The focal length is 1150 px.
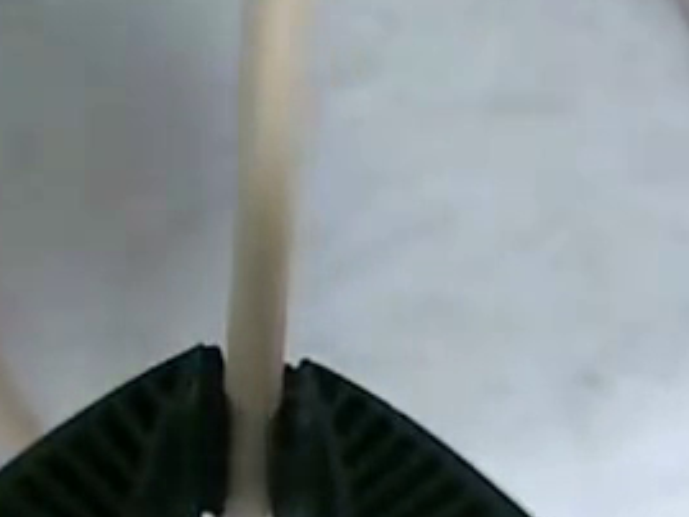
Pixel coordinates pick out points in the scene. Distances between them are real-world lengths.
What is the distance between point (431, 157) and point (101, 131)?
0.159ft

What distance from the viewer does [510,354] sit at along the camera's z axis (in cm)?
16.7

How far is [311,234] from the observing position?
0.550ft

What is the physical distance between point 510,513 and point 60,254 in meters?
0.087

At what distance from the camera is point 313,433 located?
12.3 cm

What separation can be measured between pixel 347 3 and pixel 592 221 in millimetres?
47

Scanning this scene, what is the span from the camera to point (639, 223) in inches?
6.57

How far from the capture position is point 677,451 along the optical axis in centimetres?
16.7

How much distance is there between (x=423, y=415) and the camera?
168 millimetres

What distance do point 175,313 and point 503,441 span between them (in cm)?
5.1

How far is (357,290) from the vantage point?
0.168 m

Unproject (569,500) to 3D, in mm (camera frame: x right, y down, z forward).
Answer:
(32, 35, 168)

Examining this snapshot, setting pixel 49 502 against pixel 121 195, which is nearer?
pixel 49 502

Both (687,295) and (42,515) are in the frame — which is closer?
(42,515)

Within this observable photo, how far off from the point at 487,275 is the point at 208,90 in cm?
4.9

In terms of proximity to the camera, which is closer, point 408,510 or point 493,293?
point 408,510

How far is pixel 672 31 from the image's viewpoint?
0.545ft

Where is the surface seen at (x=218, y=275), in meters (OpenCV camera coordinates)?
(-0.018, 0.002, 0.168)

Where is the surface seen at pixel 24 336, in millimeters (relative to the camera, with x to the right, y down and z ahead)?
(-47, 11, 169)

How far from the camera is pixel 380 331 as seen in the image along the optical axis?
0.550ft
